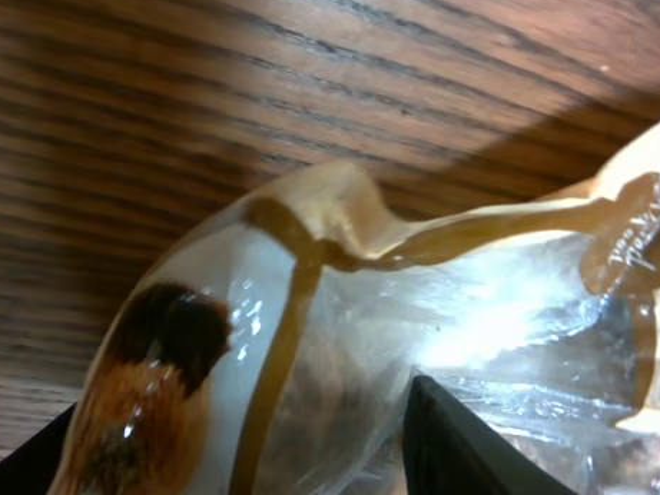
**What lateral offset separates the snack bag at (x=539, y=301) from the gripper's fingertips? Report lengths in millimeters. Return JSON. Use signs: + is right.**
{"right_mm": 55}

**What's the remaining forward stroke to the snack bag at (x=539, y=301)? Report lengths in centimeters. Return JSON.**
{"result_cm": 0.5}

